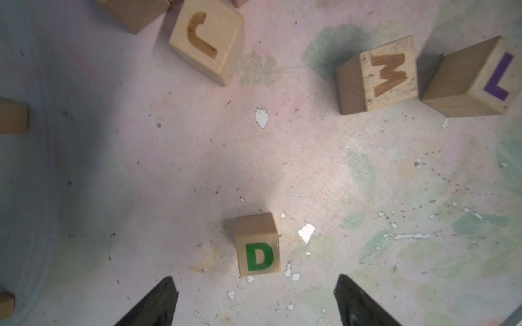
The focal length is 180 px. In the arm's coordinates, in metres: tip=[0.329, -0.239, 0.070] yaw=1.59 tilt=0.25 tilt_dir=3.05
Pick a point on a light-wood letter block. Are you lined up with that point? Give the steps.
Light-wood letter block: pixel (134, 14)
Going straight down, the gripper lands at: (254, 247)
Gap right in the picture ≈ -0.064 m
Gap up in the picture ≈ 0.128 m
Picture right, in the arm's axes = (cos(yaw), sin(yaw)) = (cos(1.59), sin(1.59)) = (-0.019, 1.000)
Picture up, in the arm's axes = (-sin(yaw), cos(yaw)) = (-1.000, -0.019)
Move = gap right * picture right + gap up * picture up = -0.064 * (-0.019, 1.000) + 0.128 * (-1.000, -0.019) = (-0.127, -0.066) m
New position = tip + move = (0.329, -0.239) + (-0.127, -0.066) = (0.202, -0.305) m
Distance to move = sqrt((-0.127)^2 + (-0.066)^2) = 0.143 m
Lined up (within 0.02 m)? 0.143 >= 0.02, so no
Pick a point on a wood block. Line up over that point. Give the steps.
Wood block: pixel (256, 235)
Going straight down, the gripper lands at: (254, 247)
Gap right in the picture ≈ 0.001 m
Gap up in the picture ≈ 0.008 m
Picture right, in the arm's axes = (cos(yaw), sin(yaw)) = (cos(1.59), sin(1.59)) = (-0.019, 1.000)
Picture up, in the arm's axes = (-sin(yaw), cos(yaw)) = (-1.000, -0.019)
Move = gap right * picture right + gap up * picture up = 0.001 * (-0.019, 1.000) + 0.008 * (-1.000, -0.019) = (-0.008, 0.001) m
New position = tip + move = (0.329, -0.239) + (-0.008, 0.001) = (0.321, -0.238) m
Distance to move = sqrt((-0.008)^2 + 0.001^2) = 0.008 m
Lined up to begin with (within 0.02 m)? 0.008 < 0.02, so yes
